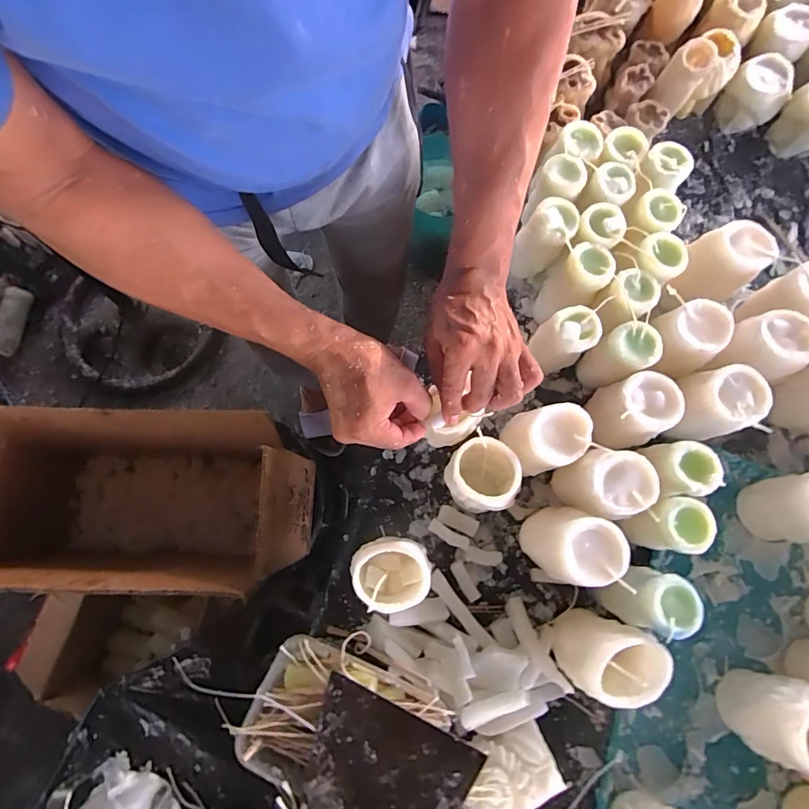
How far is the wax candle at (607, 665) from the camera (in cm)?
42.2
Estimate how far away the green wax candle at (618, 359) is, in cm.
49.8
